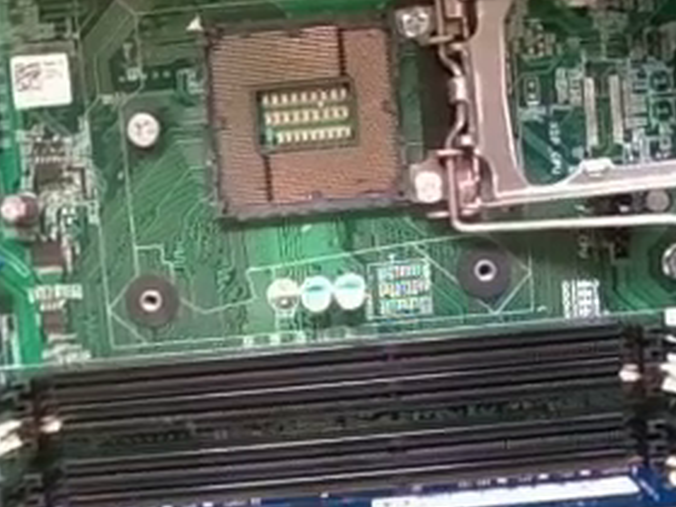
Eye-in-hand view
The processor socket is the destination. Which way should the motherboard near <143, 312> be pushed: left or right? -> right
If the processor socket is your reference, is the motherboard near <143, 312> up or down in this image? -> down
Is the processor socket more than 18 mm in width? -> Yes.
